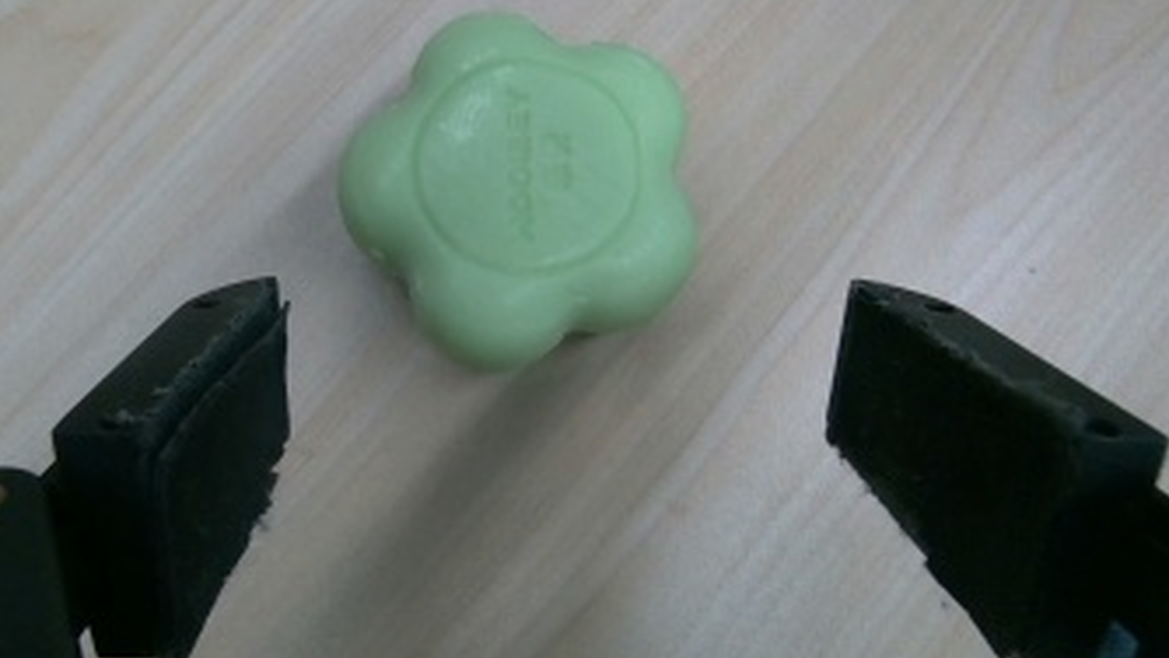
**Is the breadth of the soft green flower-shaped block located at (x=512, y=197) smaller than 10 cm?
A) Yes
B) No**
A

